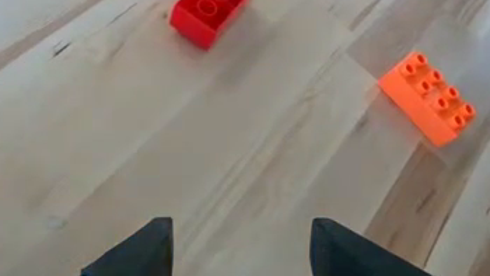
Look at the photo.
Suppose a fan blew on the orange block at <429, 98> from the side that faces the centre of the picture. Which way would it get pushed, left or right?
=> Right.
If this photo were flipped upside down, would the orange block at <429, 98> appear below the red block at <214, 2>?
=> No.
Turn this photo 90° to the right: does the red block at <214, 2> end up below or above the orange block at <429, 98>?
=> Above.
